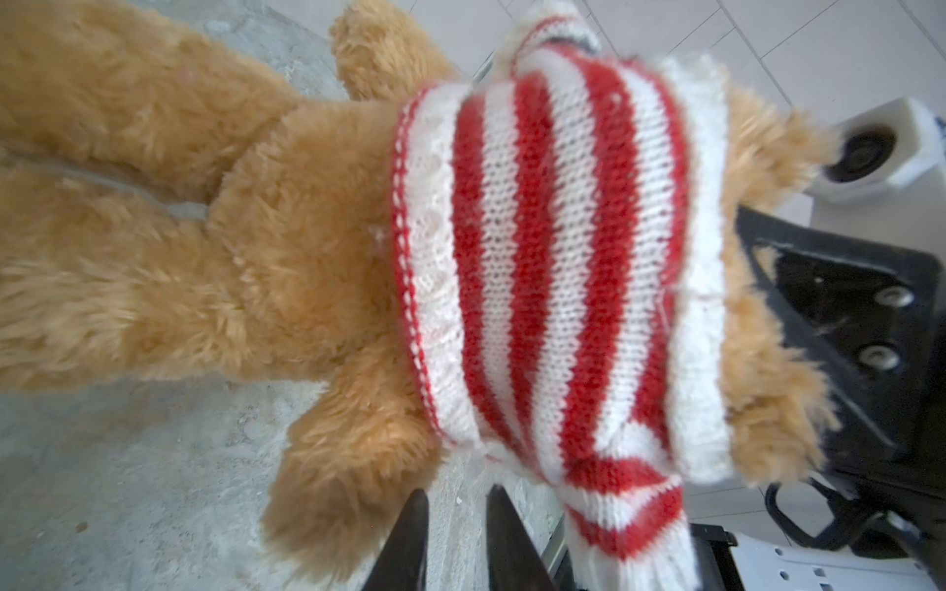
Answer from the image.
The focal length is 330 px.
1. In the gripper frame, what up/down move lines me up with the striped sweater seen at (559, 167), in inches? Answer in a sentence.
The up/down offset of the striped sweater seen at (559, 167) from the tool axis, in the gripper frame, is 3.3 inches up.
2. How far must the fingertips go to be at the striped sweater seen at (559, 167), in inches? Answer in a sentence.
The gap between the jaw tips and the striped sweater seen at (559, 167) is about 3.4 inches.
